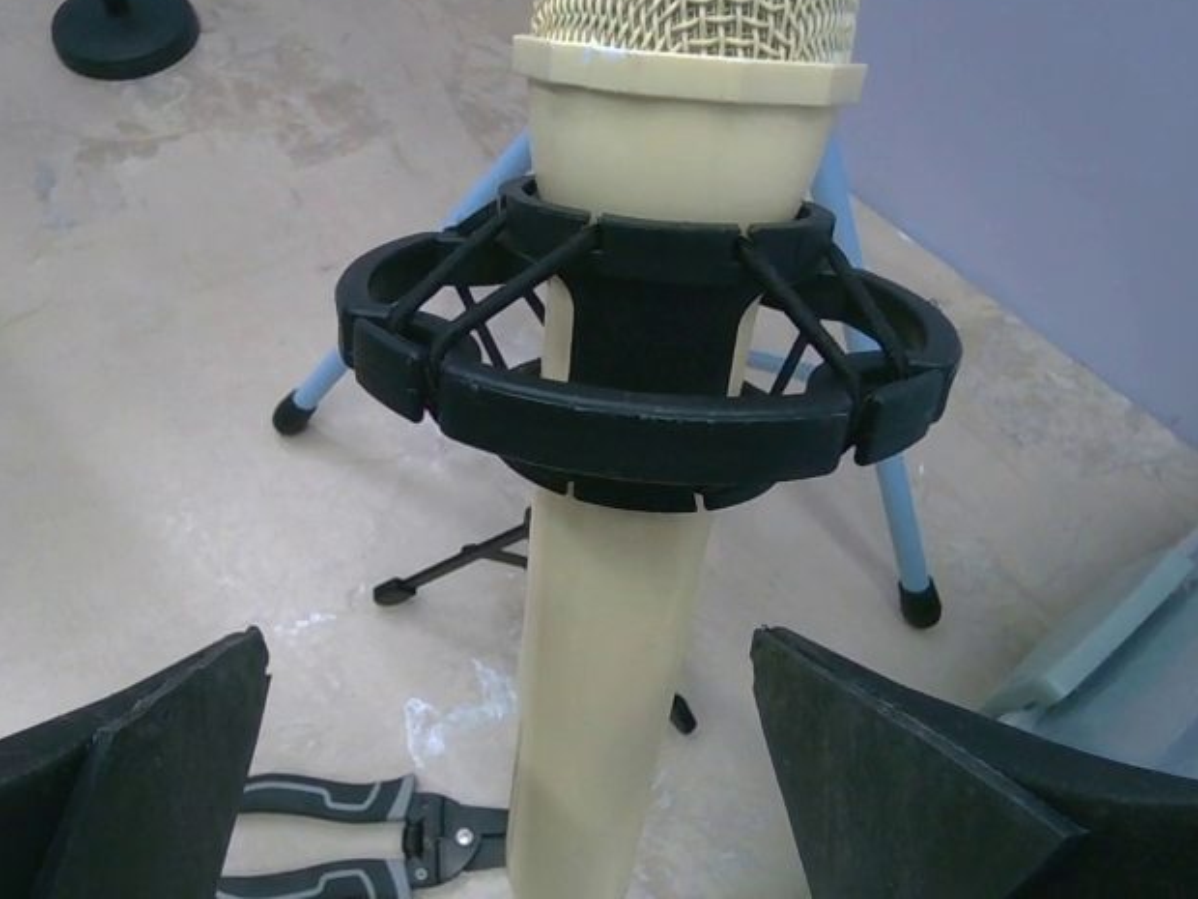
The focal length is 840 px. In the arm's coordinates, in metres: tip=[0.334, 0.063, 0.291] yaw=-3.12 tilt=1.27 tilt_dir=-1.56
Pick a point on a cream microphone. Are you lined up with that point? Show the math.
Cream microphone: pixel (690, 76)
Where the gripper would land if lowered vertically: (495, 830)
Error right in the picture ≈ 0.021 m
Error up in the picture ≈ 0.047 m
Picture right, in the arm's axes = (cos(yaw), sin(yaw)) = (cos(-3.12), sin(-3.12)) = (-1.000, -0.022)
Picture up, in the arm's axes = (-sin(yaw), cos(yaw)) = (0.022, -1.000)
Move = error right × picture right + error up × picture up = 0.021 × (-1.000, -0.022) + 0.047 × (0.022, -1.000) = (-0.020, -0.047) m
New position = tip + move = (0.334, 0.063) + (-0.020, -0.047) = (0.314, 0.016) m
Length of the move = √((-0.020)² + (-0.047)²) = 0.051 m
Lined up (within 0.02 m)? 0.051 ≥ 0.02, so no
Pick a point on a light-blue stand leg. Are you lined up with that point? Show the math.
Light-blue stand leg: pixel (918, 594)
Where the gripper would land if lowered vertically: (495, 830)
Error right in the picture ≈ 0.217 m
Error up in the picture ≈ 0.106 m
Picture right, in the arm's axes = (cos(yaw), sin(yaw)) = (cos(-3.12), sin(-3.12)) = (-1.000, -0.022)
Picture up, in the arm's axes = (-sin(yaw), cos(yaw)) = (0.022, -1.000)
Move = error right × picture right + error up × picture up = 0.217 × (-1.000, -0.022) + 0.106 × (0.022, -1.000) = (-0.215, -0.111) m
New position = tip + move = (0.334, 0.063) + (-0.215, -0.111) = (0.119, -0.048) m
Length of the move = √((-0.215)² + (-0.111)²) = 0.242 m
Lined up (within 0.02 m)? 0.242 ≥ 0.02, so no
